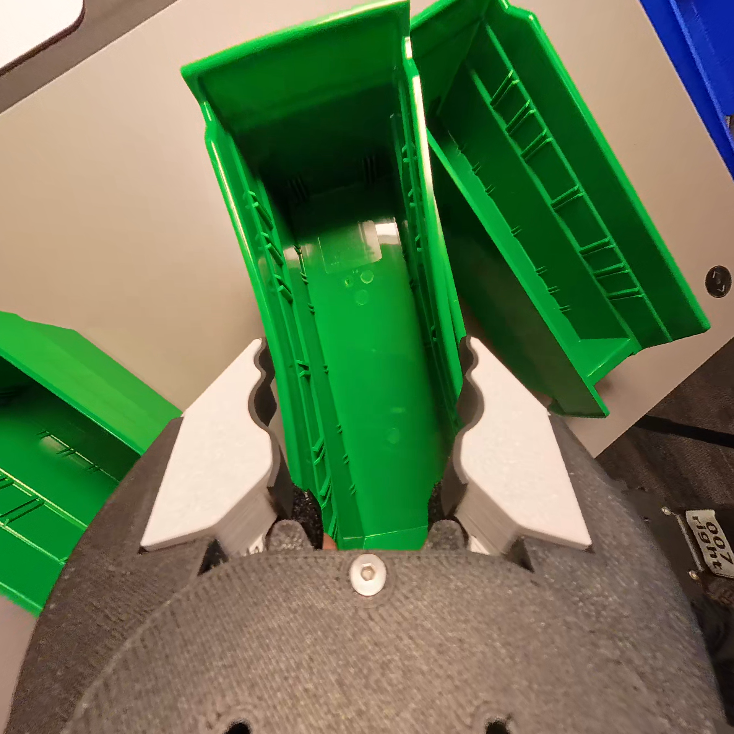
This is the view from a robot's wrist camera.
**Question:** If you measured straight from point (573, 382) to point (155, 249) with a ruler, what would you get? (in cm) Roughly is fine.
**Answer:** 35 cm.

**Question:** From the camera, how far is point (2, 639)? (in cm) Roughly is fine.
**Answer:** 26 cm.

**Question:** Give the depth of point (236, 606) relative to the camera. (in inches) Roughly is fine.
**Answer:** 2 in.

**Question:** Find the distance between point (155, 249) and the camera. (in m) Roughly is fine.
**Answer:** 0.26 m.

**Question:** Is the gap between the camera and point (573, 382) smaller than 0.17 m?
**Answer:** No.

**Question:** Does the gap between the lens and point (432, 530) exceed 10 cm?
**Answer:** No.

